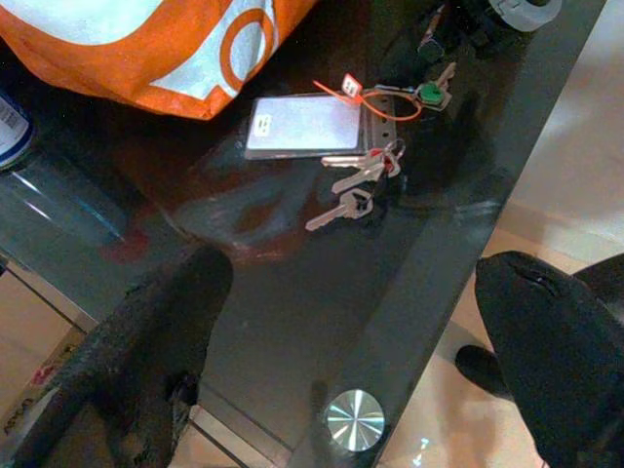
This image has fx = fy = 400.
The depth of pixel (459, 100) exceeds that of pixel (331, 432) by 8.7 centimeters.
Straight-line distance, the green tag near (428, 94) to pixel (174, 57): 17.5 centimeters.
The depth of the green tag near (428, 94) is 27.8 centimeters.
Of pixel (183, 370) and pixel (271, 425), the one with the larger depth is pixel (271, 425).
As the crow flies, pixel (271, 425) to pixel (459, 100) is 24.8 centimeters.
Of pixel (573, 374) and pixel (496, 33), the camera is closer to pixel (573, 374).
